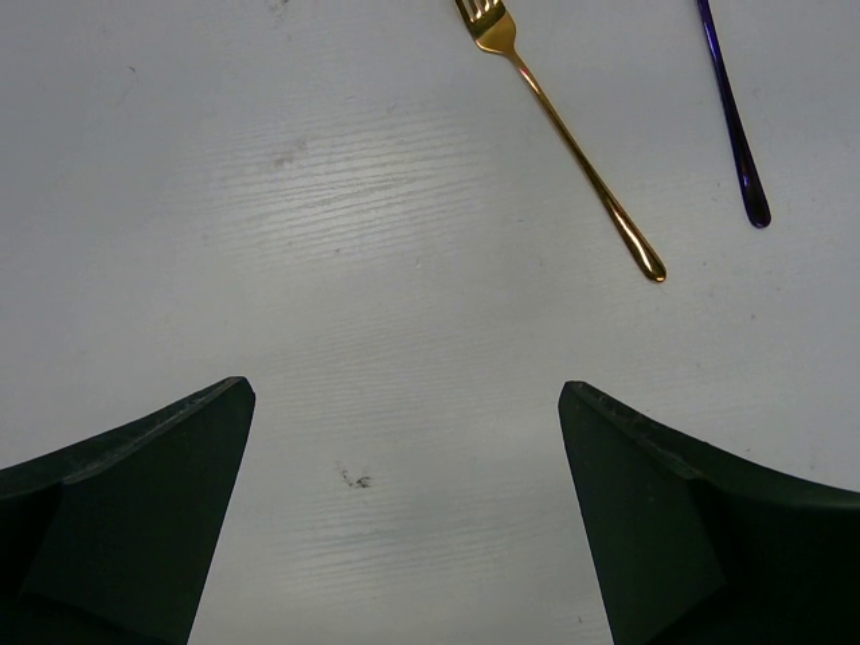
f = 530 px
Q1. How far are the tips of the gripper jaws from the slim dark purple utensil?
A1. 24.5 cm

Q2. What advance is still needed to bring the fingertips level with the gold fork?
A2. 22.8 cm

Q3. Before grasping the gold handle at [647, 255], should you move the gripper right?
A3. Yep

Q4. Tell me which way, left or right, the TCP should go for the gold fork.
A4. Right

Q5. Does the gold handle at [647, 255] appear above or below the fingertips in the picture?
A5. Above

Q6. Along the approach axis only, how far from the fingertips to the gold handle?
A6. 13.1 cm

